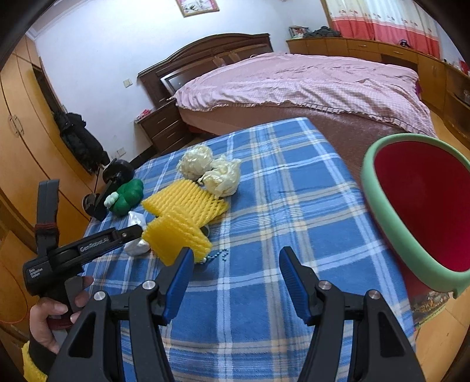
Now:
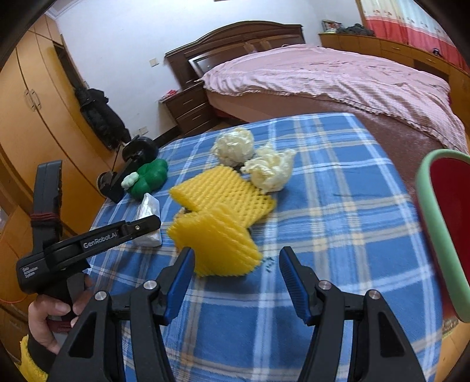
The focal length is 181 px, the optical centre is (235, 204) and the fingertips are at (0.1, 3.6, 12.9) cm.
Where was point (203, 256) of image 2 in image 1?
[170, 252]
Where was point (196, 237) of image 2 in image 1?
[162, 236]
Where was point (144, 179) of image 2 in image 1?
[123, 198]
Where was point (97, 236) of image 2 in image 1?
[91, 242]
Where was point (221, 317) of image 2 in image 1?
[189, 301]
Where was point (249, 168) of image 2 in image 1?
[204, 178]
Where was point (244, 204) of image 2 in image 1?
[199, 208]
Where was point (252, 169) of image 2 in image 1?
[206, 179]
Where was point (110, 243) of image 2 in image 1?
[102, 247]
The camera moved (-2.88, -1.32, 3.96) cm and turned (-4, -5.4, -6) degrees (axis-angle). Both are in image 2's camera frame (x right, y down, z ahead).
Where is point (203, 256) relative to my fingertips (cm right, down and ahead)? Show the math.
In image 1: (170, 252)
Lens distortion: small
Without the rotation = (170, 252) rotated by (4, 5.4, 6) degrees = (186, 232)
Shift in y = 232 - 256 = -24 px
Pixels from centre = 232 - 204 = 28 px
Depth = (focal length * move down - pixels from centre * move ahead) / shift = (181 * (-1.32) - 28 * 3.96) / (-24) = (-238.92 - 110.88) / (-24) = -349.8 / (-24) = 14.6 cm
Right of the camera ~ -2.7 cm
Down from the camera ~ 4.4 cm
From the fingertips = (right, down, depth) - fingertips = (-2.7, 4.4, 14.6) - (0.1, 3.6, 12.9) = (-2.8, 0.8, 1.7) cm
Is that point where the fingertips would close? maybe
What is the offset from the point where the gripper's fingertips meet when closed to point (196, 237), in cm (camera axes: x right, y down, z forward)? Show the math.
In image 1: (162, 236)
Lens distortion: small
Without the rotation = (162, 236) rotated by (4, 5.4, 6) degrees = (180, 216)
Shift in y = 216 - 237 = -21 px
Pixels from centre = 216 - 204 = 12 px
Depth = (focal length * move down - pixels from centre * move ahead) / shift = (181 * (-1.32) - 12 * 3.96) / (-21) = (-238.92 - 47.52) / (-21) = -286.44 / (-21) = 13.6 cm
Right of the camera ~ -3.1 cm
Down from the camera ~ 2.5 cm
From the fingertips = (right, down, depth) - fingertips = (-3.1, 2.5, 13.6) - (0.1, 3.6, 12.9) = (-3.2, -1.1, 0.7) cm
Is that point where the fingertips would close? maybe
